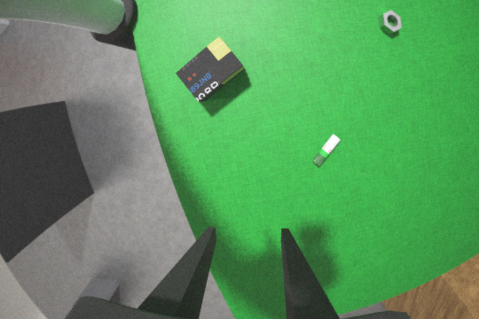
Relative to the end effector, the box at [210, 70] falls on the left.
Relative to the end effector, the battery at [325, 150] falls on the right.
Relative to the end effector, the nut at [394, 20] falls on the right.
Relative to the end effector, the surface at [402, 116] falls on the right.
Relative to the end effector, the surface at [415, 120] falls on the right.
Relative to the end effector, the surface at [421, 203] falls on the right.
